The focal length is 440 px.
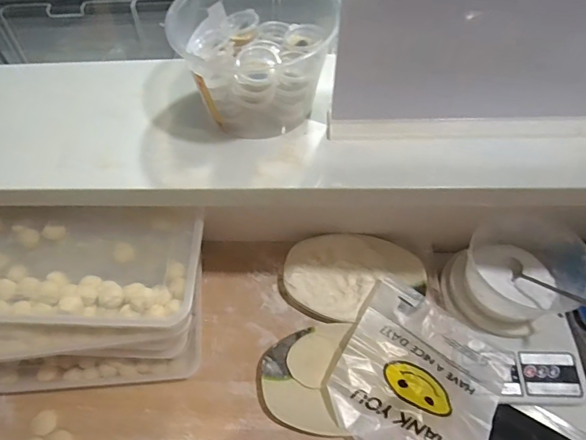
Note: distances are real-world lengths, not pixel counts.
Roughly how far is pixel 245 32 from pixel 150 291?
29.8 cm

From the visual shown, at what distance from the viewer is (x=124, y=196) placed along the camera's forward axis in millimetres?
450

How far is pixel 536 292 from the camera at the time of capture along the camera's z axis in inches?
24.76

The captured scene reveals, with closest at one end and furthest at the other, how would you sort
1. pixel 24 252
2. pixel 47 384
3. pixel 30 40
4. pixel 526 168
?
pixel 526 168 → pixel 24 252 → pixel 47 384 → pixel 30 40

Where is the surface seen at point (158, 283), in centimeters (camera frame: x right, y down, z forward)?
(-15.2, 7.2, 48.5)

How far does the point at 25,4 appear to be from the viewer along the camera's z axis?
1169 millimetres

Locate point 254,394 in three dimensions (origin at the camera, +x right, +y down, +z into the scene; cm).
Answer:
(-5.3, 23.2, 57.8)

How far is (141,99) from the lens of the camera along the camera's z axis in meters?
0.512

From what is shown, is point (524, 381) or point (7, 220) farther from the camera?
point (524, 381)

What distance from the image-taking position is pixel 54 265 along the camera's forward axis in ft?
1.699

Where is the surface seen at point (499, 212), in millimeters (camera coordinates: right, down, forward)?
(251, -7, 572)

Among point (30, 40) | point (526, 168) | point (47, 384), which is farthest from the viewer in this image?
point (30, 40)

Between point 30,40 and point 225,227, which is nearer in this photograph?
point 225,227

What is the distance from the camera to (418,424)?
1.754 ft

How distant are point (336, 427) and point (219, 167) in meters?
0.348

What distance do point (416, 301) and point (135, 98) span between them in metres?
0.450

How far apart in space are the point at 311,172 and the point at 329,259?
231mm

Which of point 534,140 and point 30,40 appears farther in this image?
point 30,40

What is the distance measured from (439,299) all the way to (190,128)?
427 mm

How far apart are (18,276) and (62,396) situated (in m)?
0.187

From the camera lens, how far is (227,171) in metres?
0.453

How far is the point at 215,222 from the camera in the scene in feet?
2.172

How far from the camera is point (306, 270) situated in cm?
64.4
